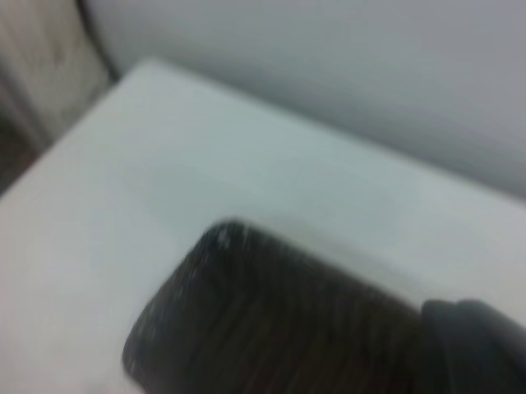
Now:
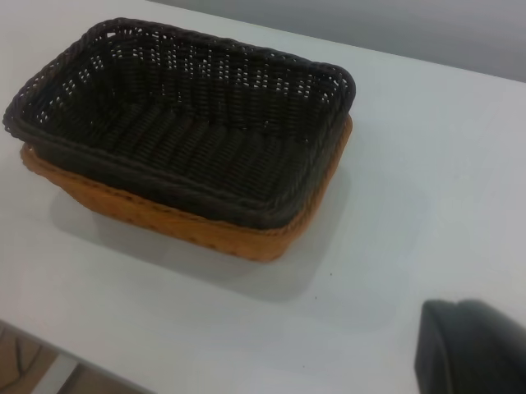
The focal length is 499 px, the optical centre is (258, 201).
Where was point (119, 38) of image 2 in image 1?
[229, 238]
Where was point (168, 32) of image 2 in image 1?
[274, 247]
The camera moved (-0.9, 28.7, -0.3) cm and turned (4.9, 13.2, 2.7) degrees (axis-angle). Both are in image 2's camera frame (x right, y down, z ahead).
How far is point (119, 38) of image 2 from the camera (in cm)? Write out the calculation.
In image 1: (229, 238)
Lens distortion: small
Without the rotation = (229, 238) rotated by (-4.9, -13.2, -2.7) degrees = (112, 288)
Shift in y = 288 - 38 = 250 px
Pixels from centre = 288 - 201 = 87 px
Depth = (focal length * move down - pixels from centre * move ahead) / shift = (499 * 28.7 - 87 * (-0.3)) / 250 = (14321.3 - (-26.1)) / 250 = 14347.4 / 250 = 57.4 cm
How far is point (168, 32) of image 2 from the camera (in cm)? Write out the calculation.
In image 1: (274, 247)
Lens distortion: small
Without the rotation = (274, 247) rotated by (-4.9, -13.2, -2.7) degrees = (160, 294)
Shift in y = 294 - 32 = 262 px
Pixels from centre = 294 - 201 = 93 px
Depth = (focal length * move down - pixels from centre * move ahead) / shift = (499 * 28.7 - 93 * (-0.3)) / 262 = (14321.3 - (-27.9)) / 262 = 14349.2 / 262 = 54.8 cm
